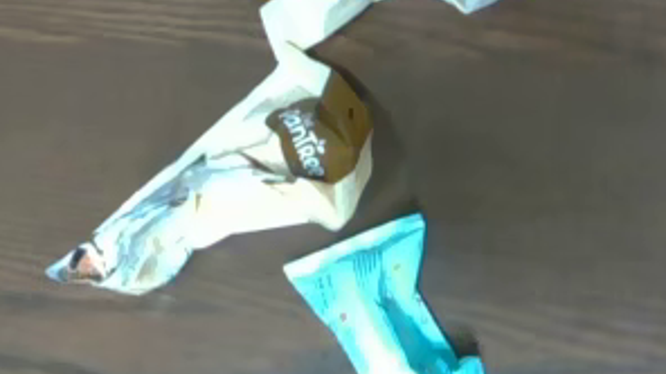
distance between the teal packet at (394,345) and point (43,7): 37.6 centimetres
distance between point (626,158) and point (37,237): 38.3 centimetres
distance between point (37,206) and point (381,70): 25.7 centimetres
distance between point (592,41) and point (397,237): 18.3 centimetres
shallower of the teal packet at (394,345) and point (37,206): the teal packet at (394,345)
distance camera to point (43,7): 54.9 centimetres
